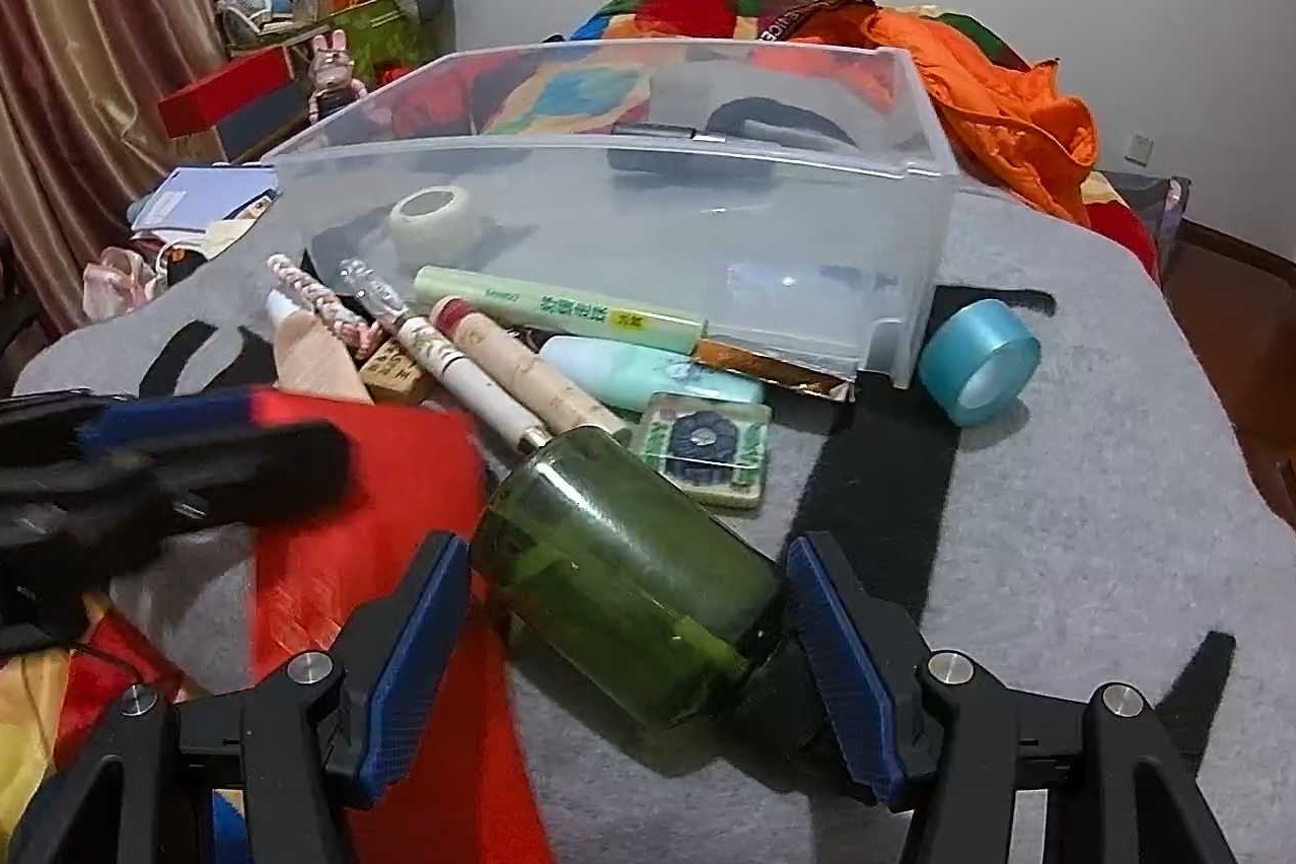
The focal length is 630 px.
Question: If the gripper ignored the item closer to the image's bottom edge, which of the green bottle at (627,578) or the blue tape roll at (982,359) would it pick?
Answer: the blue tape roll

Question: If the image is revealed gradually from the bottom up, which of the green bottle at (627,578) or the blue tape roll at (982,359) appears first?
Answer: the green bottle

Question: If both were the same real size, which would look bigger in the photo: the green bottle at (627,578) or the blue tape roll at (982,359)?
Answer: the green bottle

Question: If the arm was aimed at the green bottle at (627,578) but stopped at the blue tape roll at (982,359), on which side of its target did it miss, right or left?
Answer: right

